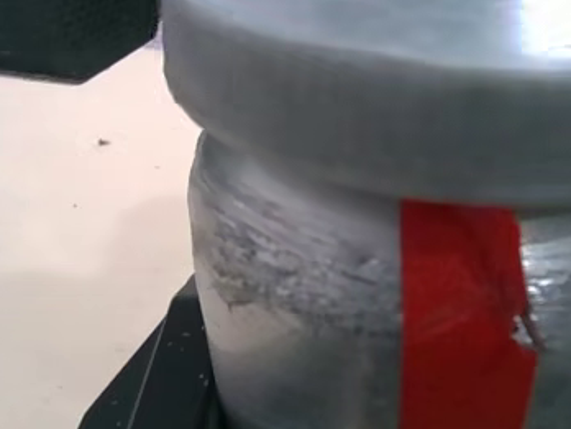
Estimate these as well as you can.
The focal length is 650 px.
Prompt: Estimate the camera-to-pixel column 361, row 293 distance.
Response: 0.053 metres.

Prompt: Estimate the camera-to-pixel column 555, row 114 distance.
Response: 0.051 metres.

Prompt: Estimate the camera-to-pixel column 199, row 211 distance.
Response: 0.061 metres.

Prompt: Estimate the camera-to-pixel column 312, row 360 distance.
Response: 0.055 metres.

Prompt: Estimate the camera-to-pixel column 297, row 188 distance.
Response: 0.055 metres.

